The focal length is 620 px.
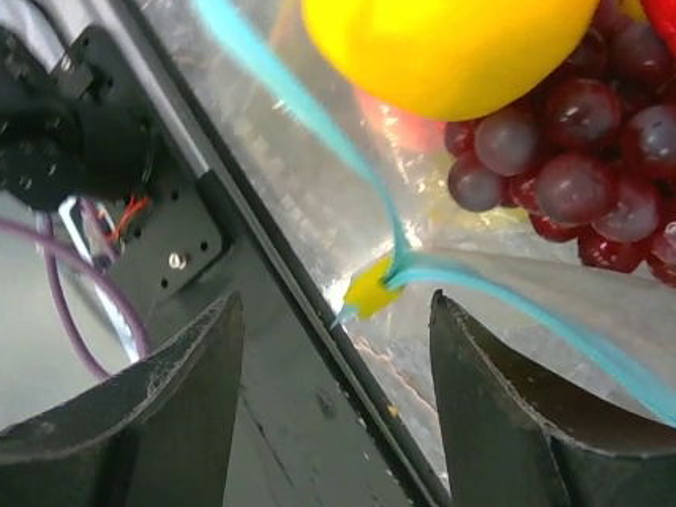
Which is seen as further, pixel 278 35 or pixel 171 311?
pixel 171 311

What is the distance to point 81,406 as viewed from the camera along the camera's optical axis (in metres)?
0.085

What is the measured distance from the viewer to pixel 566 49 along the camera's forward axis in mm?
149

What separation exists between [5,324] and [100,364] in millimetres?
109

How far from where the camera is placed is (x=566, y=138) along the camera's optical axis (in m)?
0.174

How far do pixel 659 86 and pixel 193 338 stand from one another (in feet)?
0.496

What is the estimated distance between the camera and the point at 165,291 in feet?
1.315

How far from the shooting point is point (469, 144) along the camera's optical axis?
0.206 metres

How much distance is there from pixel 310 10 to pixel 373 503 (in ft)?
0.898

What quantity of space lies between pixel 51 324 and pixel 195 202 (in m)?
0.170

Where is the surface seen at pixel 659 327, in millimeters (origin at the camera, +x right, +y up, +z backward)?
(145, -33, -277)

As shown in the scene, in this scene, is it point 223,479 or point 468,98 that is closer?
point 223,479

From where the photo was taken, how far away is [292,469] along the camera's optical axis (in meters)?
0.366

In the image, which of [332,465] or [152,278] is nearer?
[332,465]

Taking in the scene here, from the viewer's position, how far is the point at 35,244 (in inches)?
18.02

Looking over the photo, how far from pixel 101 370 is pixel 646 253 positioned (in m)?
0.364

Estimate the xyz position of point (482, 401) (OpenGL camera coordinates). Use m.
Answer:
(0.021, -0.022, -0.092)

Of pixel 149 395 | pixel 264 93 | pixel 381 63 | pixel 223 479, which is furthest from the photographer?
pixel 264 93

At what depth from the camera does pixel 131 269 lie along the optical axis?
420mm

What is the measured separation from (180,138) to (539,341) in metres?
0.254

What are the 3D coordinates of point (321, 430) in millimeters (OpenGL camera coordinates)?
(-9, -101, -358)

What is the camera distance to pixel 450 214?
12.30 inches

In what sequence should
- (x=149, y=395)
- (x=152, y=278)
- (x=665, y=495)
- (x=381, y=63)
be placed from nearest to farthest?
(x=665, y=495)
(x=149, y=395)
(x=381, y=63)
(x=152, y=278)
